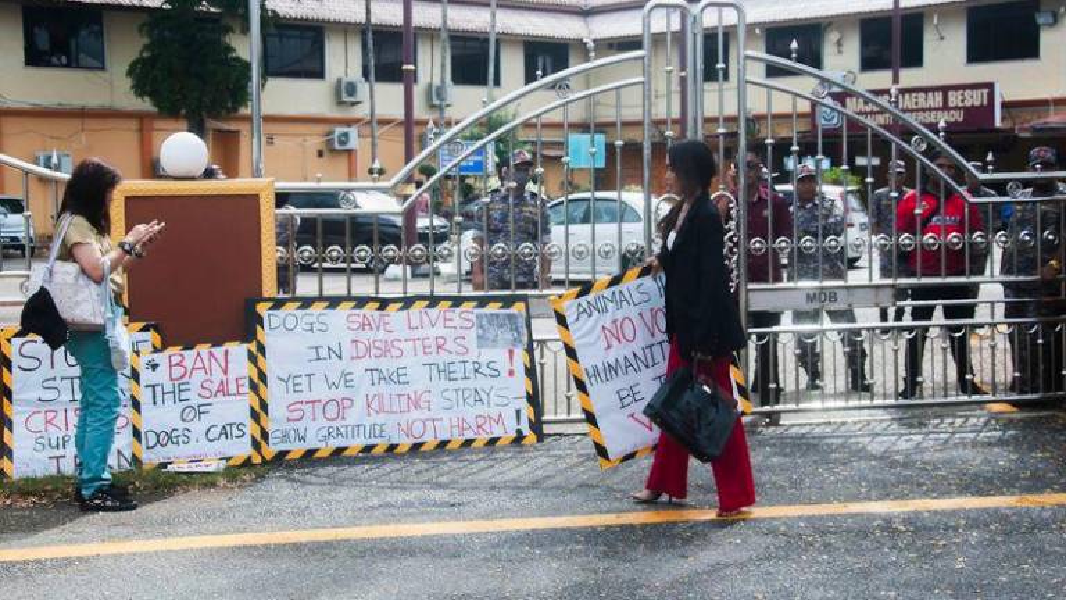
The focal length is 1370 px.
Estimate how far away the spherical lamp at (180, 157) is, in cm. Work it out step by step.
Opposite edges: (158, 155), (209, 155)
True size ~ 29.1 cm
Apparent size = 209 - 158 = 51 px
Distance = focal length * true size / apparent size = 1370 * 29.1 / 51 = 781.7 cm
